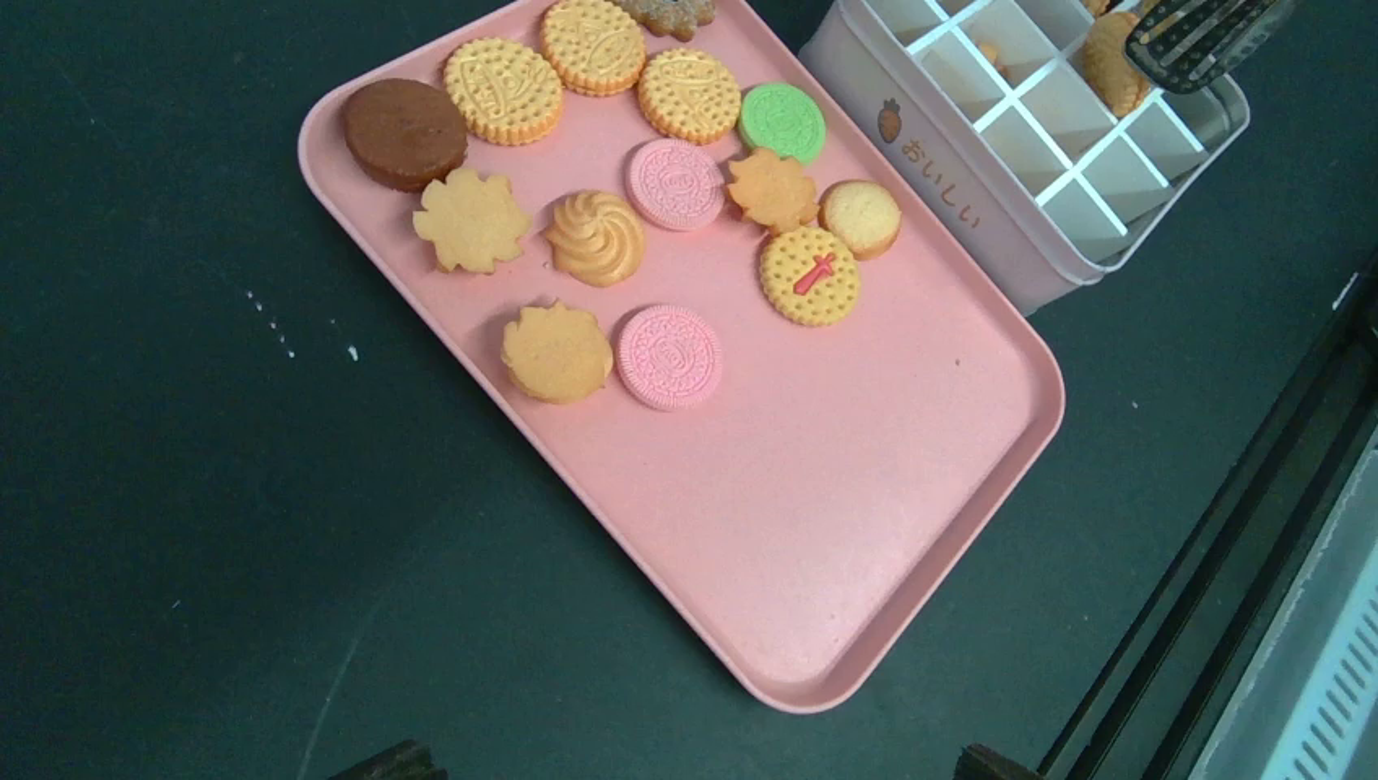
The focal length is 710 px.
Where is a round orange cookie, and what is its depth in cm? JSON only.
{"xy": [811, 283], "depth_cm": 31.7}
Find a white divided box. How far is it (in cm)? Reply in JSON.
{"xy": [1050, 179], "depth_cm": 33.3}
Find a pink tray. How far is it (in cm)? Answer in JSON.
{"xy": [797, 499], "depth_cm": 29.4}
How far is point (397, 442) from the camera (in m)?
0.255
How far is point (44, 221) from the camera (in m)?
0.241
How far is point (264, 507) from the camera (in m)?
0.237
